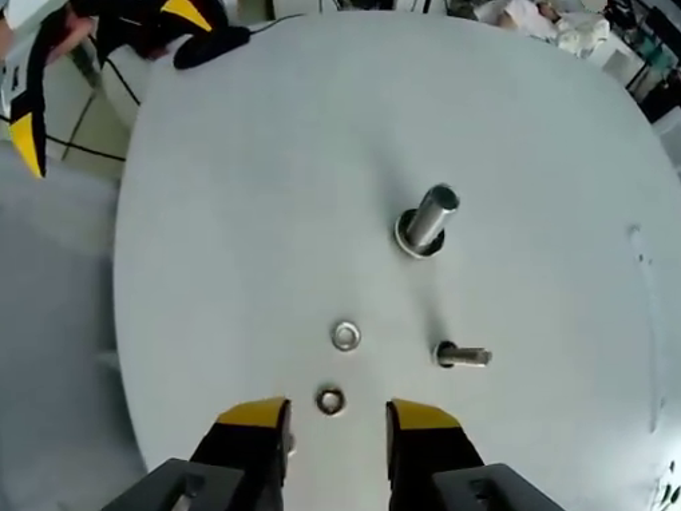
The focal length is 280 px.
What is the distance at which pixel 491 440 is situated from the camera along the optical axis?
0.158 m

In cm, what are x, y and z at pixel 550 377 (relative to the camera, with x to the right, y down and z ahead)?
(17.7, 9.6, 17.3)

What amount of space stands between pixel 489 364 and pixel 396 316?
0.266ft

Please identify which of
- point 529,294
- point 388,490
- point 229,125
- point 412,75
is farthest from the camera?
point 412,75

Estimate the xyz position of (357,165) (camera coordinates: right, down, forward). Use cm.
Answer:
(1.5, -7.4, 22.6)

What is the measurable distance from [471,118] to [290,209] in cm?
21.2

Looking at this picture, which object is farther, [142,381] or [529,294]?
[529,294]

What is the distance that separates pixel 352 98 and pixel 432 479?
0.293 metres

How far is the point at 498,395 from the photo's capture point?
0.557 feet

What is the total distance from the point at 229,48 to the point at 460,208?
0.347 m

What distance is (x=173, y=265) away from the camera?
0.642ft

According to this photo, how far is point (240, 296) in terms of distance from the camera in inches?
7.47

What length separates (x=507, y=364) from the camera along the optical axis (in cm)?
17.7

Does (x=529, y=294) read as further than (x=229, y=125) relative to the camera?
No

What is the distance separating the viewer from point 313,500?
14.3cm

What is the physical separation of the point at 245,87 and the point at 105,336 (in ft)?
0.940

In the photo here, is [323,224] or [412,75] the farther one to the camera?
[412,75]

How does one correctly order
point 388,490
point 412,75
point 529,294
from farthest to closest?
1. point 412,75
2. point 529,294
3. point 388,490

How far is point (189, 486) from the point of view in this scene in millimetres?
47

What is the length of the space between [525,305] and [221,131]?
1.013ft

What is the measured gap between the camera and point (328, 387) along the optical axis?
172mm

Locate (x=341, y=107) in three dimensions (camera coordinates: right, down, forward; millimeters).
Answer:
(3, -143, 249)

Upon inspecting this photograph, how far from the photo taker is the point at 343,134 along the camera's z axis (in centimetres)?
23.7
